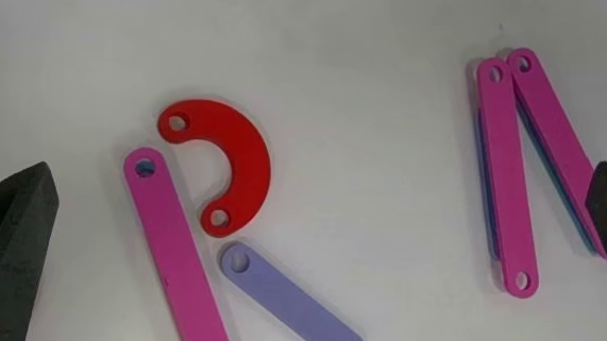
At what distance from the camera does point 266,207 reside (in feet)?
1.126

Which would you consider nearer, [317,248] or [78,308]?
[78,308]

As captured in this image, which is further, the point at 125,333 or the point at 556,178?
the point at 556,178

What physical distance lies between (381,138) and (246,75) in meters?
0.078

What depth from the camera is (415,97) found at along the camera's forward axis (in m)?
0.377

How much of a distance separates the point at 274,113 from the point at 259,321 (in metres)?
0.105

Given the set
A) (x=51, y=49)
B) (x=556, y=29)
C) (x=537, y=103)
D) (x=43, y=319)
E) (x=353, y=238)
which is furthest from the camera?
(x=556, y=29)

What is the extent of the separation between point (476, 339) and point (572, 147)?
0.120 meters

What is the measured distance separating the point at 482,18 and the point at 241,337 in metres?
0.222

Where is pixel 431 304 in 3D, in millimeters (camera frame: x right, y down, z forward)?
(67, 71, 361)

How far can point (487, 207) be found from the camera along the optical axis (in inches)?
14.90

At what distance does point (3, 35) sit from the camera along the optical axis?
320 mm

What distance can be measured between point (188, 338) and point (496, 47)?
0.234 meters

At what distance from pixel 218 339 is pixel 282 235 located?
0.200 ft

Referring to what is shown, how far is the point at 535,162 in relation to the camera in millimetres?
392

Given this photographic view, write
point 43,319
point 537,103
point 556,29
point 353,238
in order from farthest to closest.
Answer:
point 556,29
point 537,103
point 353,238
point 43,319

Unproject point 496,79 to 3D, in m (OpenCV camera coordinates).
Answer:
(0.106, -0.049, 0.384)

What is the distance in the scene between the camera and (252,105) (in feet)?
1.146

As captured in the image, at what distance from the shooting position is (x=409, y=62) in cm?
37.9

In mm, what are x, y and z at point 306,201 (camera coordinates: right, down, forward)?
(1, 16, 350)

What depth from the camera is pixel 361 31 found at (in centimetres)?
37.3

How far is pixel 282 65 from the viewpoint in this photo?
357 mm

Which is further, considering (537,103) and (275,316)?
(537,103)
